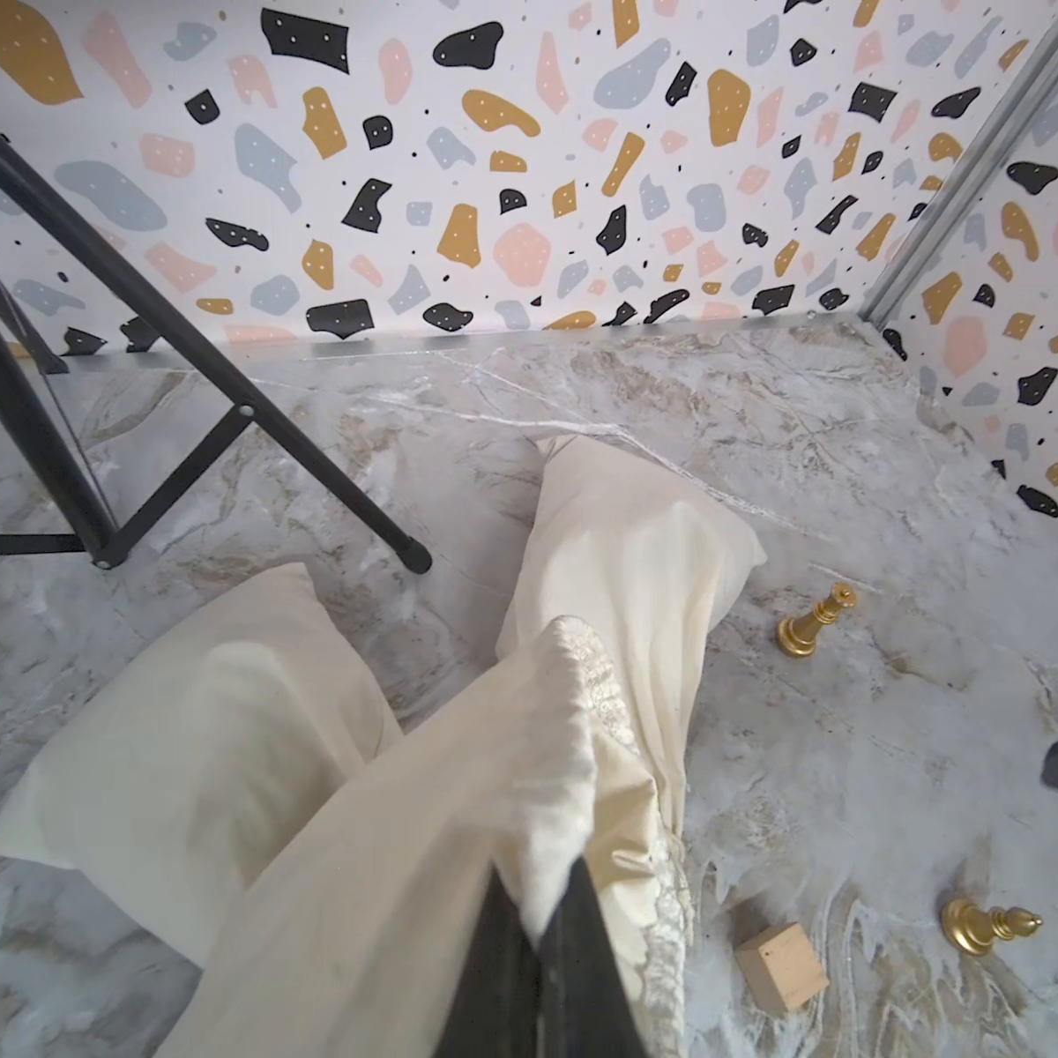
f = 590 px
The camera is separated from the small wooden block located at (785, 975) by 30.5 cm.
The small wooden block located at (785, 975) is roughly 3.9 cm across.
